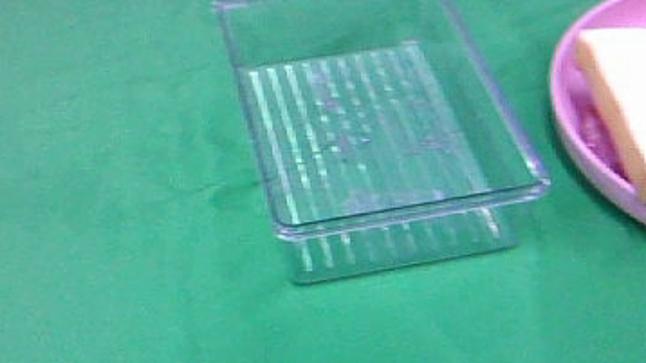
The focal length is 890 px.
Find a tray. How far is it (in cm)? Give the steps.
Location: (394, 152)
Opposite edges: (255, 151), (497, 86)
Size in the image = √((497 − 255)² + (151 − 86)²) = 251 px
Physical size ≈ 13.8 cm
Distance from the camera = focal length × physical size / size in the image = 890 × 13.8 / 251 = 48.9 cm
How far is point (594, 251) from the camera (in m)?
0.453
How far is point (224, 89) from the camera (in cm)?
54.0
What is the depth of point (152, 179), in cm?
49.1
